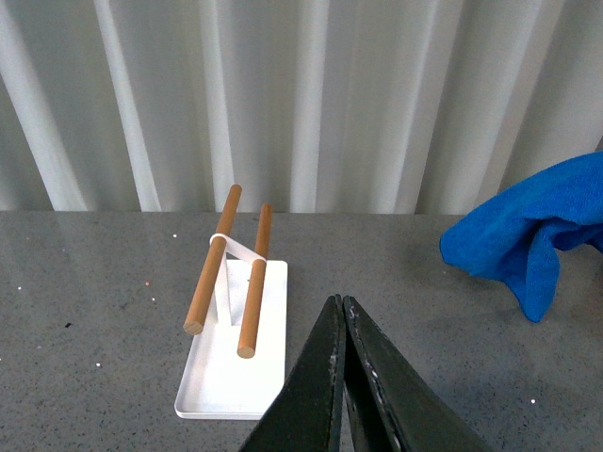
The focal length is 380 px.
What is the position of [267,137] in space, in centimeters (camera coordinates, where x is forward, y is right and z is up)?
(65.4, -6.0, 16.2)

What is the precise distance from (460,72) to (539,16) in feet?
0.41

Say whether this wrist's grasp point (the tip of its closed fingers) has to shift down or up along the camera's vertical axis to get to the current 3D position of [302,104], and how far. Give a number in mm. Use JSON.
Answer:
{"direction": "up", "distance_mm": 224}

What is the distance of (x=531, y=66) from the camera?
1.934 feet

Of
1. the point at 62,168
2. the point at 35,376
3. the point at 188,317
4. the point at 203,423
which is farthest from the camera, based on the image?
the point at 62,168

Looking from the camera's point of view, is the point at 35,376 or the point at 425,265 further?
the point at 425,265

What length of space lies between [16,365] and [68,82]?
42.6cm

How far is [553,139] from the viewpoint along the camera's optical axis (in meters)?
0.68

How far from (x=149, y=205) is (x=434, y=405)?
708 millimetres

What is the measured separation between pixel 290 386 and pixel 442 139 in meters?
0.71

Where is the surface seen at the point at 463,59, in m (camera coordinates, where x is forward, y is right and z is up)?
(0.614, 0.266, 0.282)

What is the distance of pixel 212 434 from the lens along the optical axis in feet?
1.15

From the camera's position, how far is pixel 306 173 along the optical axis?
66.9cm

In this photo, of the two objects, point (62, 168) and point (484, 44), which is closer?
point (484, 44)

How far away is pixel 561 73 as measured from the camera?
0.63 meters

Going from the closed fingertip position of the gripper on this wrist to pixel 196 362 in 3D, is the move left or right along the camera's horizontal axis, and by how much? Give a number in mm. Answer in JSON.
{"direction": "left", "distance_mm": 126}

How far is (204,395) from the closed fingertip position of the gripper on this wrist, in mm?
336

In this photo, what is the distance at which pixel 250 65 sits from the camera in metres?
0.57

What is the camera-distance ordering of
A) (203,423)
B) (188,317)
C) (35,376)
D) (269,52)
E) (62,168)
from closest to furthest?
(188,317) → (203,423) → (35,376) → (269,52) → (62,168)

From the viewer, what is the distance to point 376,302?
1.688 feet

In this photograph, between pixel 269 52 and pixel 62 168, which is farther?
pixel 62 168

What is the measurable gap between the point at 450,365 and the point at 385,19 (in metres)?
0.50

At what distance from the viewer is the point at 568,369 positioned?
0.43m

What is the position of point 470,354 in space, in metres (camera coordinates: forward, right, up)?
(0.447, 0.202, -0.147)

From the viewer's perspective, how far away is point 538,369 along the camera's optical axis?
432 millimetres

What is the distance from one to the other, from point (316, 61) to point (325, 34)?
39 millimetres

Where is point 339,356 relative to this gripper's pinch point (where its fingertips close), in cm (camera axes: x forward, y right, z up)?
(-2.7, -0.1, -0.4)
